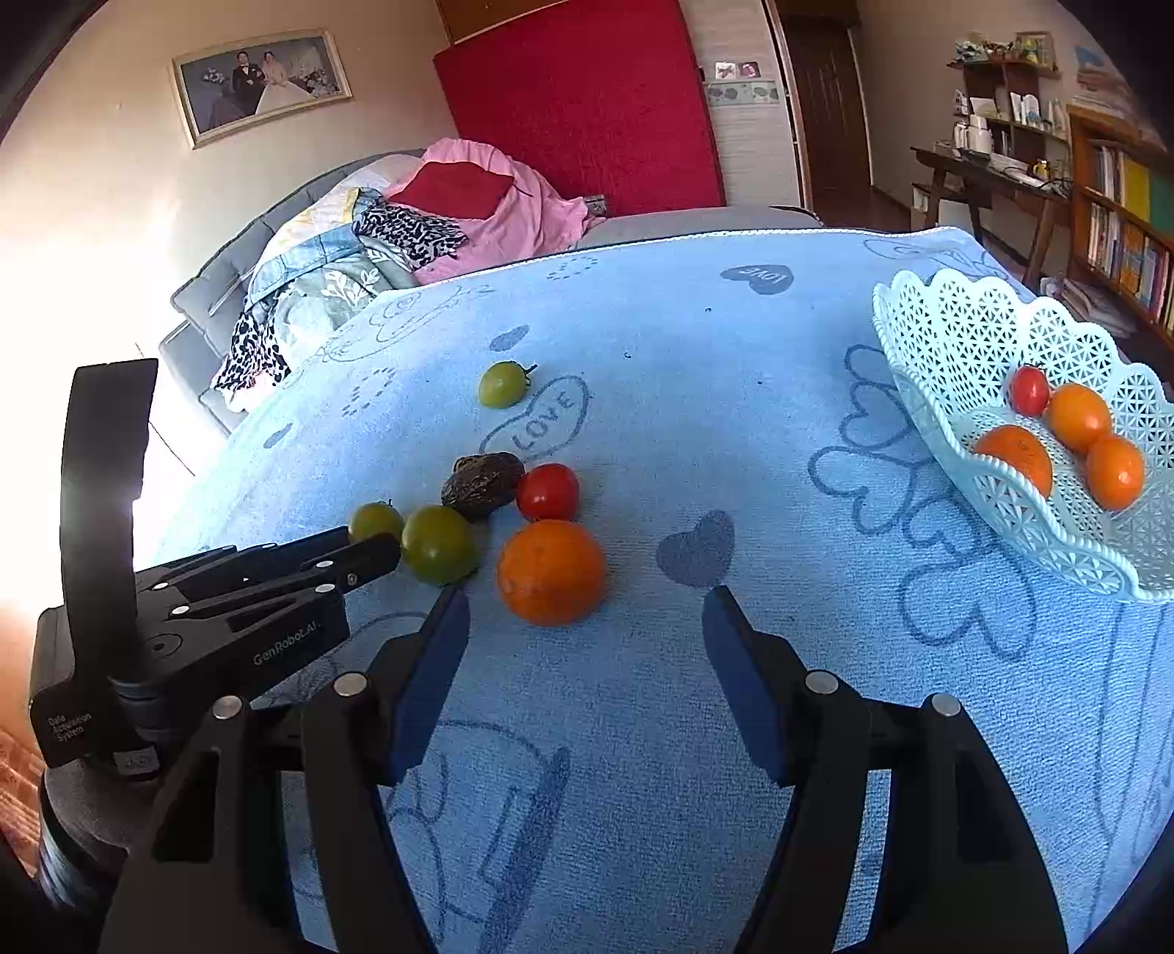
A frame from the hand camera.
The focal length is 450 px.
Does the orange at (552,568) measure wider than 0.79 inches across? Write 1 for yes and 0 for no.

1

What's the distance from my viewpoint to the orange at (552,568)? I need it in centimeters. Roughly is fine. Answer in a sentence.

The orange at (552,568) has a depth from the camera of 15 centimeters.

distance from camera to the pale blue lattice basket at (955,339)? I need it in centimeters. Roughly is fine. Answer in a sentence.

The estimated depth of the pale blue lattice basket at (955,339) from the camera is 17 centimeters.

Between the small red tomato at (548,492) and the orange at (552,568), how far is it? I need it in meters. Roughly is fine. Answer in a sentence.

The segment joining the orange at (552,568) and the small red tomato at (548,492) has a length of 0.05 meters.

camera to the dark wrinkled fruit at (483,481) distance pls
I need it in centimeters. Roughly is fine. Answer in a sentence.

From the viewpoint of this photo, the dark wrinkled fruit at (483,481) is 19 centimeters away.

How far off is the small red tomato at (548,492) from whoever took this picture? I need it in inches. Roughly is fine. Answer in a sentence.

The small red tomato at (548,492) is at a depth of 7 inches.

